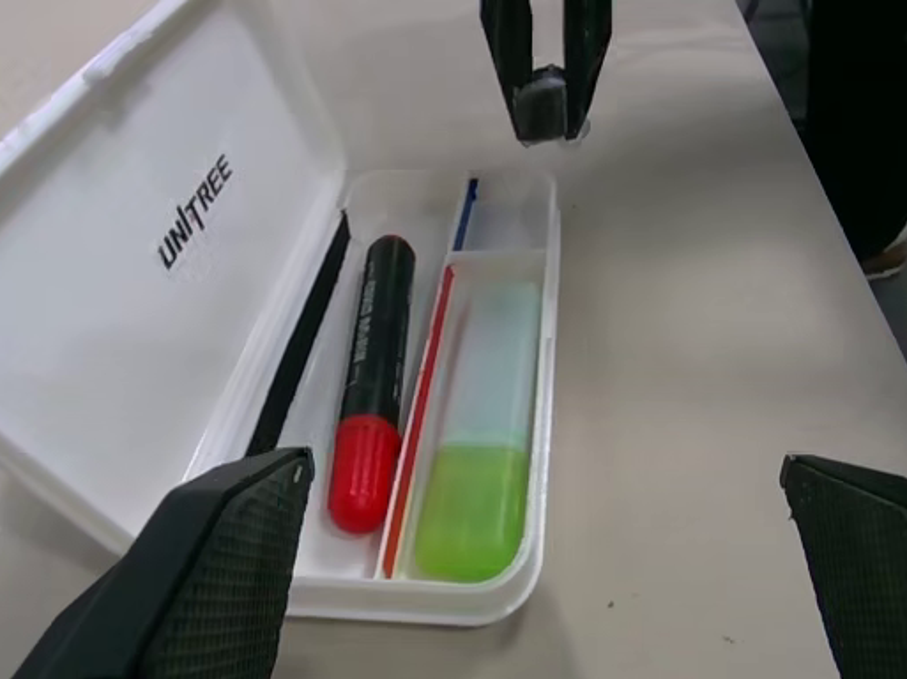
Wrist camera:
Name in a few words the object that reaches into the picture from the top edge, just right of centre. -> A black two-fingered gripper
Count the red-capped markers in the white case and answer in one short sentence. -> There is one red-capped marker in the case.
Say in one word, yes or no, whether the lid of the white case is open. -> Yes
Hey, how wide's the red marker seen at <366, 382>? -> Approx. 17 millimetres
